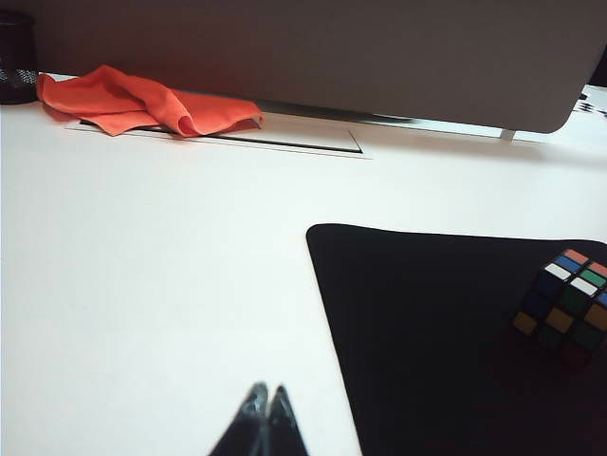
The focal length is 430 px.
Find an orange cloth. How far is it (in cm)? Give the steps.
Location: (120, 102)
Edges: (37, 82), (224, 129)
Size in pixels = sqrt((224 - 37)^2 + (129 - 82)^2) = 193 px
Real size: about 25.2 cm
Depth = focal length * real size / size in pixels = 430 * 25.2 / 193 = 56.1 cm
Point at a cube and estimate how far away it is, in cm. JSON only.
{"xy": [561, 313], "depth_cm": 31.4}
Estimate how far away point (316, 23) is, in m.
0.627
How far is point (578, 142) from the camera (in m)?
0.878
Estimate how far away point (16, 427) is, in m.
0.218
